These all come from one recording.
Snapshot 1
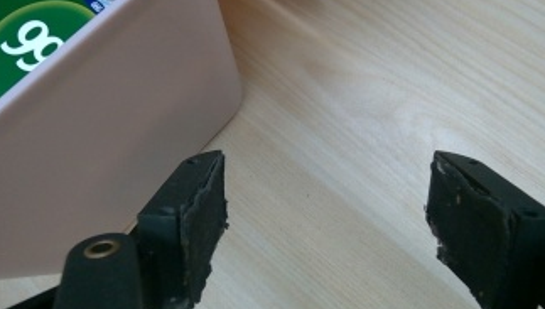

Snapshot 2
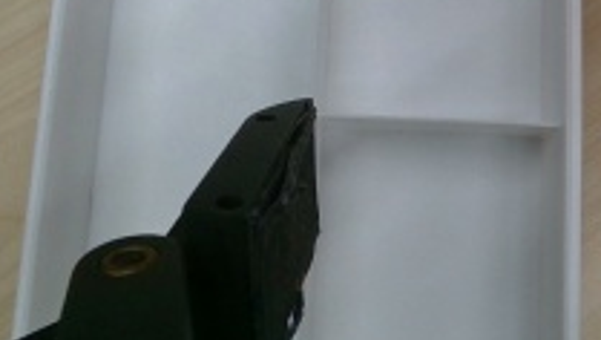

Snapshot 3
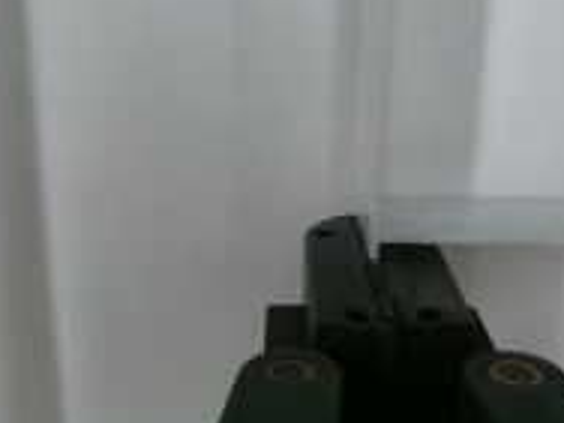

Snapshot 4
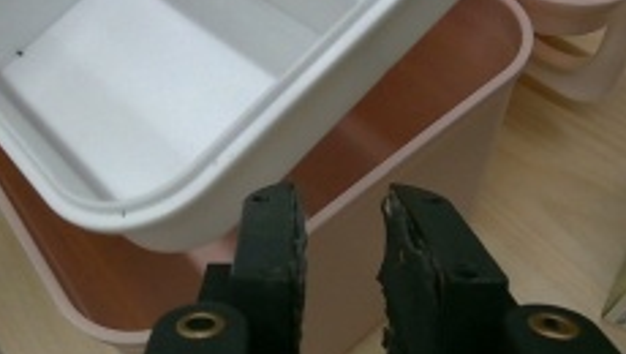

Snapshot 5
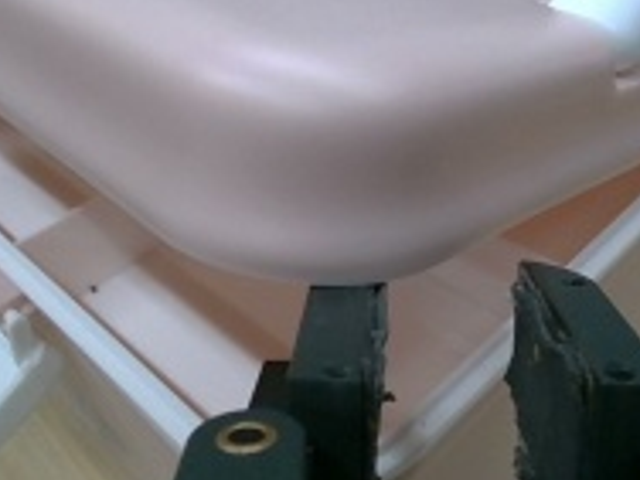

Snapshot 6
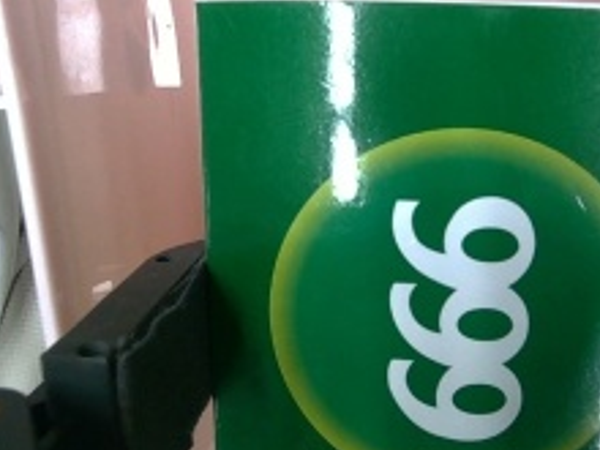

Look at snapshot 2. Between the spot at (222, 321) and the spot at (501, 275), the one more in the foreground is the spot at (222, 321).
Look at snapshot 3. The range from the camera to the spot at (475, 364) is 7.2cm.
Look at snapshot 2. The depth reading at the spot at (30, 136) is 22.5cm.
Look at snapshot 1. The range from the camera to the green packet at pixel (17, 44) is 15.7cm.
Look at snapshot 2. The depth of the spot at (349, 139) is 20.7cm.
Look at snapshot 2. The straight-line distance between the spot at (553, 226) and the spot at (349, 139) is 7.1cm.
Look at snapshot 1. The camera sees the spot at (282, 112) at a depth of 22.5cm.
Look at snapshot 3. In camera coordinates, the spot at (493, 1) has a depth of 14.0cm.
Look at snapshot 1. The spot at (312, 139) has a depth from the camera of 21.8cm.
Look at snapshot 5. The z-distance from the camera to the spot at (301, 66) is 9.0cm.
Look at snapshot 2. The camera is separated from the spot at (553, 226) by 18.2cm.
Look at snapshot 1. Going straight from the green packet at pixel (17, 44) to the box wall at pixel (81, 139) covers 6.6cm.
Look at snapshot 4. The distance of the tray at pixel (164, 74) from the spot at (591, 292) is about 20.3cm.
